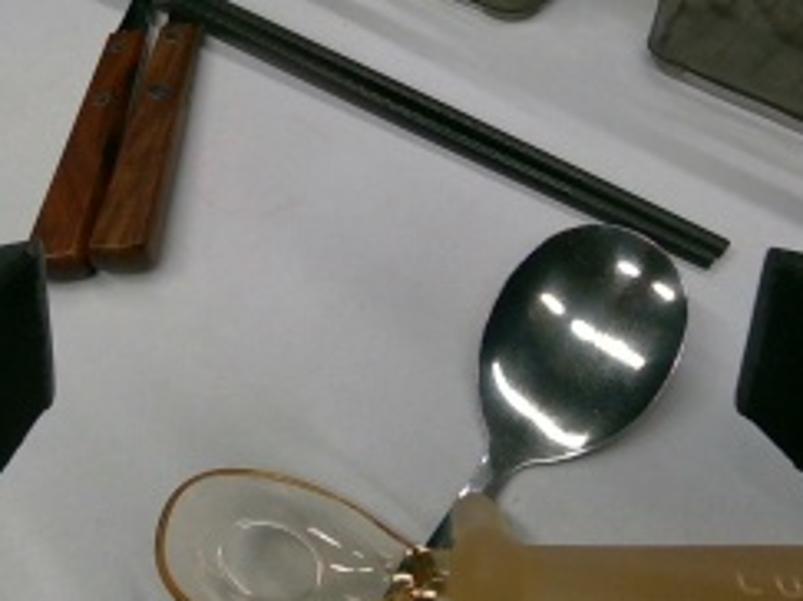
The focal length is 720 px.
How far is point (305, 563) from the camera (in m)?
0.130
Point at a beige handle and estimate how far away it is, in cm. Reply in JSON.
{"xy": [649, 576], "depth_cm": 11.1}
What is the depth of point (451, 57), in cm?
22.3
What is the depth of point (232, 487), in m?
0.141
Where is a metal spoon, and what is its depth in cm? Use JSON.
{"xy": [586, 338], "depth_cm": 14.1}
